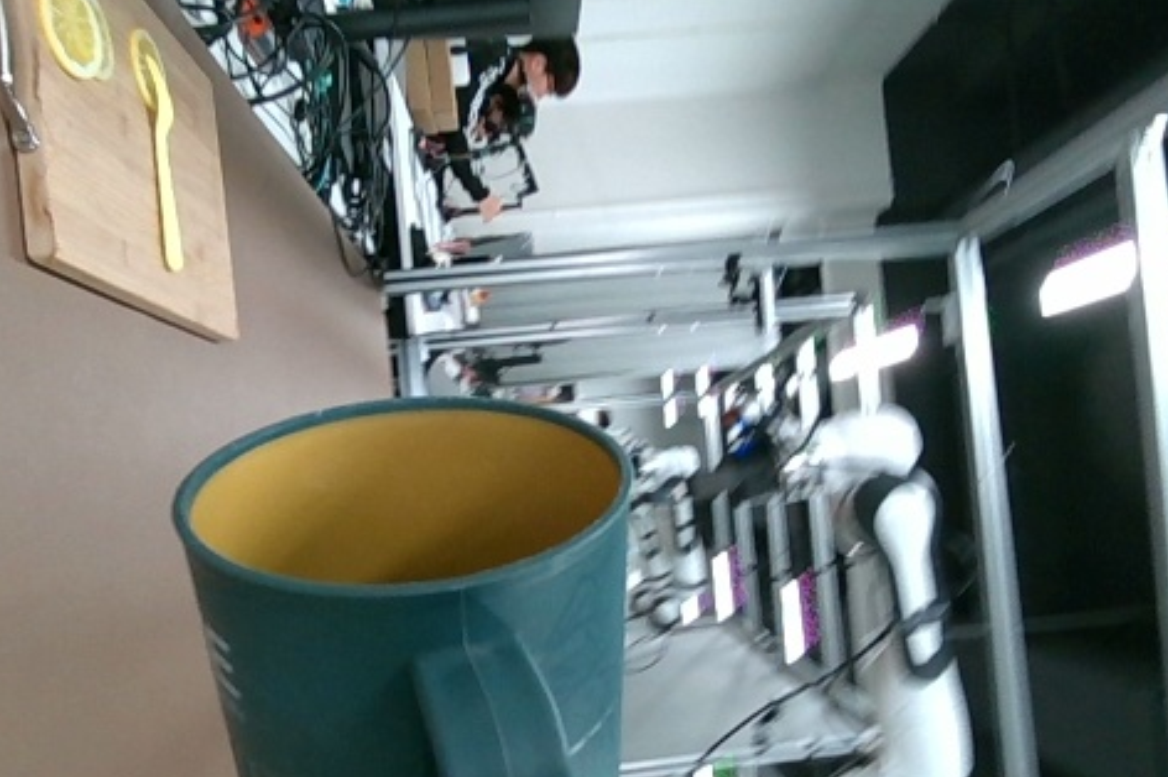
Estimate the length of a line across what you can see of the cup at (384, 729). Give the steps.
True size ~ 6.7 cm
Endpoints: (227, 723), (618, 739)
Apparent size = sqrt((618 - 227)**2 + (739 - 723)**2) = 391 px
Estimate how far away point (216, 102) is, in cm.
93.4
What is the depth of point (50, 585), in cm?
53.7
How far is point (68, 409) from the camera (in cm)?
57.6
